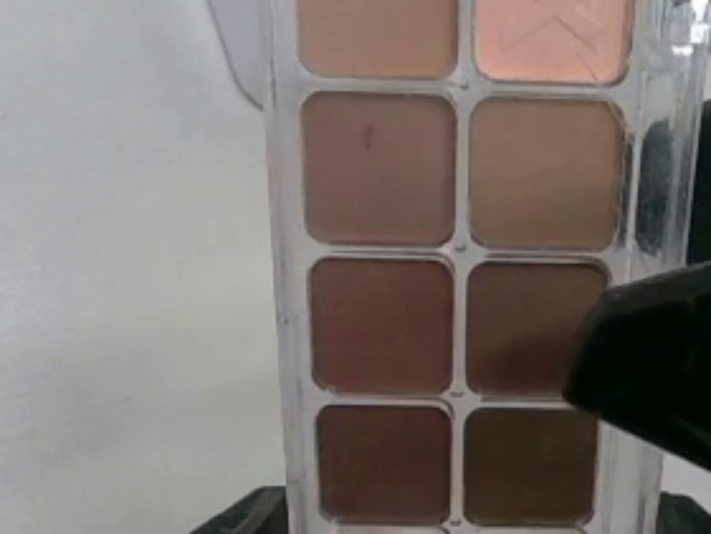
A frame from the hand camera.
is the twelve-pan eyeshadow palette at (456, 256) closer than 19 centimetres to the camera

yes

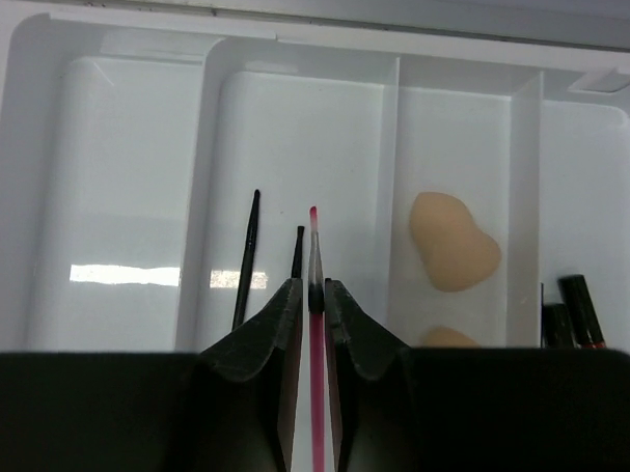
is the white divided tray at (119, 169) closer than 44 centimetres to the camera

yes

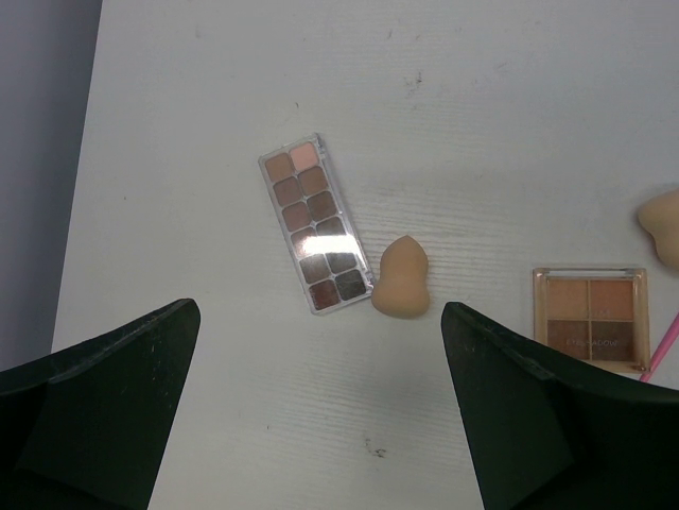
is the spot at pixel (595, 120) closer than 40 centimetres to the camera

yes

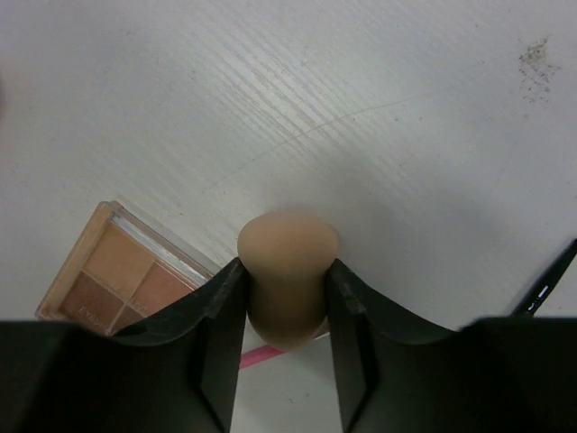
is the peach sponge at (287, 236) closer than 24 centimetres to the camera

yes

